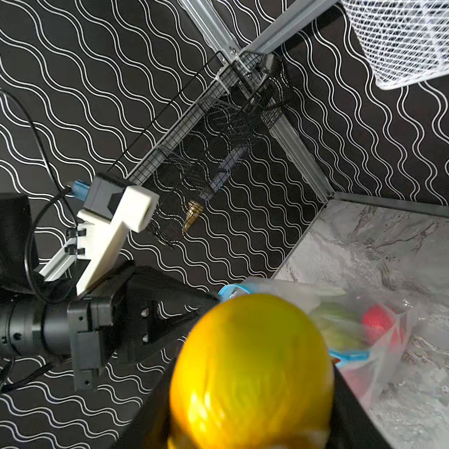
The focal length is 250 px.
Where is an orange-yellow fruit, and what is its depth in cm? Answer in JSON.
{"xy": [250, 369], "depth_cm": 6.2}
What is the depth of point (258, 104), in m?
0.463
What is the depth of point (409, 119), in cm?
40.9
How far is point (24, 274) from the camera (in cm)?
19.9
